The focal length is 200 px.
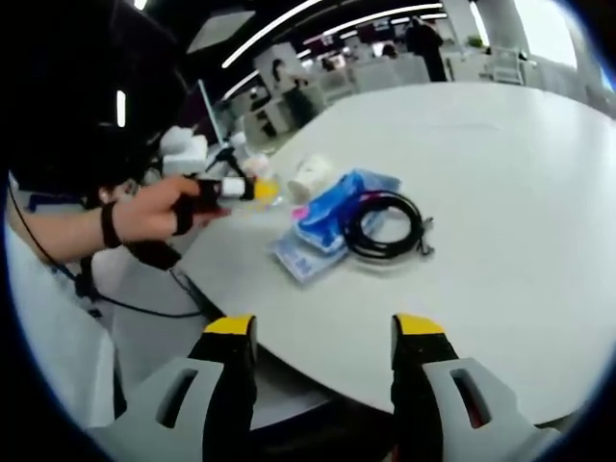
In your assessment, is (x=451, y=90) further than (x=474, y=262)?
Yes

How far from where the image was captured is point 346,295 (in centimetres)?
22.7

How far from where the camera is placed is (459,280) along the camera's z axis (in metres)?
0.173

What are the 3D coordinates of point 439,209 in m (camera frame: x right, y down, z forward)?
(0.171, -0.024, 0.247)

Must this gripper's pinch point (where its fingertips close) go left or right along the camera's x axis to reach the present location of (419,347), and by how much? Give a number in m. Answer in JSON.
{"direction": "right", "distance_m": 0.029}

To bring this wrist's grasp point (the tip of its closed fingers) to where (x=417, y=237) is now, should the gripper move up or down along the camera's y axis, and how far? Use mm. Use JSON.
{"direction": "up", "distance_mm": 43}

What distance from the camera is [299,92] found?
9.550 feet

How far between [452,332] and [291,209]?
1.137 feet

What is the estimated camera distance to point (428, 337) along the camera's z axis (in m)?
0.068

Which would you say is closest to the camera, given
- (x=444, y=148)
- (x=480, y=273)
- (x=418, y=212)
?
(x=480, y=273)

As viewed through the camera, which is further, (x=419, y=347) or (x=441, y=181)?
(x=441, y=181)

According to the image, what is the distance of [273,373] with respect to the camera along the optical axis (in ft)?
0.647

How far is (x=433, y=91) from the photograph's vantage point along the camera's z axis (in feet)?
1.972

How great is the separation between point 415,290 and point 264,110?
4541mm

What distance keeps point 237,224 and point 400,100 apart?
2.403 feet

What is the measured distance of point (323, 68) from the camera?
2436 millimetres

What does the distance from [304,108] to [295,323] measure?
3600 mm

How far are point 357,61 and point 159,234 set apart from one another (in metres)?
3.731

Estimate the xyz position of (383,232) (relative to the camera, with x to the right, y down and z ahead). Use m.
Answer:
(0.090, 0.008, 0.265)

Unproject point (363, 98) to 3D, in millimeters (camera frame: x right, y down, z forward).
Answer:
(236, -641, 863)

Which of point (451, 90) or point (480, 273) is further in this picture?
point (451, 90)

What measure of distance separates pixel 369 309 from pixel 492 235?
0.178 meters

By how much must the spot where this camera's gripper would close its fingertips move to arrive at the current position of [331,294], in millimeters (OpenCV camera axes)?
(7, 26, 109)

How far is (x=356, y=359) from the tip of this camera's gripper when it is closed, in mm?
92

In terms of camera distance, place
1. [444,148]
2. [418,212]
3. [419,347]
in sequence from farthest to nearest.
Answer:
[444,148] > [418,212] > [419,347]

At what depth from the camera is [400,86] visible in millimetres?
834

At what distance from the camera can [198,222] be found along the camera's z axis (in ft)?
0.896
